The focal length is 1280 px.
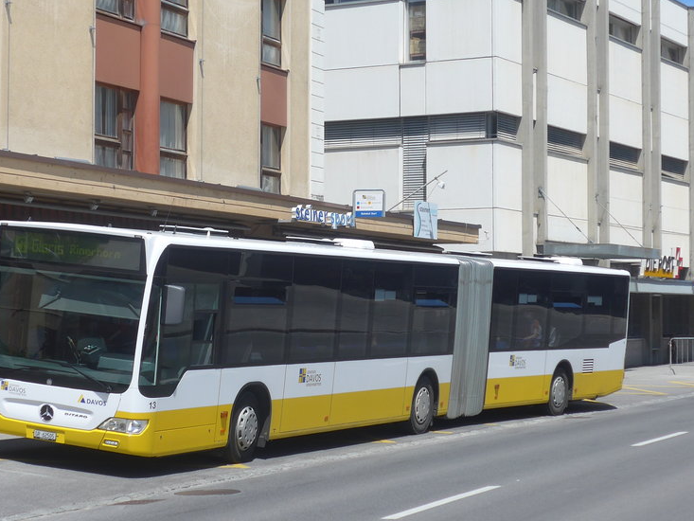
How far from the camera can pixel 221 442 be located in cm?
1641

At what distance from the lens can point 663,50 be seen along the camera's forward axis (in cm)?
5451

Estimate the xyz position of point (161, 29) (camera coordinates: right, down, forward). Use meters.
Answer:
(-3.61, -4.49, 24.72)

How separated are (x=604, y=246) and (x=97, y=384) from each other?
97.8 ft

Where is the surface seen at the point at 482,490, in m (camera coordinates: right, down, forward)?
(1.52, 2.59, 14.46)

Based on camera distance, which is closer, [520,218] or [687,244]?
[520,218]

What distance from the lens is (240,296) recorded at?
16733 mm

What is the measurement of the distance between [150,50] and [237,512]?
13.3 metres

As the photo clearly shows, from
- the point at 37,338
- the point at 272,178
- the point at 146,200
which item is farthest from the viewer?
the point at 272,178

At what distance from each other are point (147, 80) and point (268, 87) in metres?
4.70

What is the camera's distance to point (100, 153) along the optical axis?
23.4m

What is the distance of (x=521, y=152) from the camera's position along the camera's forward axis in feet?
138

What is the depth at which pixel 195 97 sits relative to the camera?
2581 cm

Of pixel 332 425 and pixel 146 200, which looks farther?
pixel 146 200

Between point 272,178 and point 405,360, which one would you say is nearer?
point 405,360

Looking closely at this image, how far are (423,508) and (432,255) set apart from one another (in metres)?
9.35

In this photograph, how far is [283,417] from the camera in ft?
58.5

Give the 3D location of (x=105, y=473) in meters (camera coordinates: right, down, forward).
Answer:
(-3.01, 2.65, 15.84)

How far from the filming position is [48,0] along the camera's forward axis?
21.8m

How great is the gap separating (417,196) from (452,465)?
1023 inches

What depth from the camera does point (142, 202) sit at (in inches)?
888

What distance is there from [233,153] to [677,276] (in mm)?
30945

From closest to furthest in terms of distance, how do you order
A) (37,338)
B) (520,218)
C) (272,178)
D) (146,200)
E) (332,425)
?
(37,338) → (332,425) → (146,200) → (272,178) → (520,218)
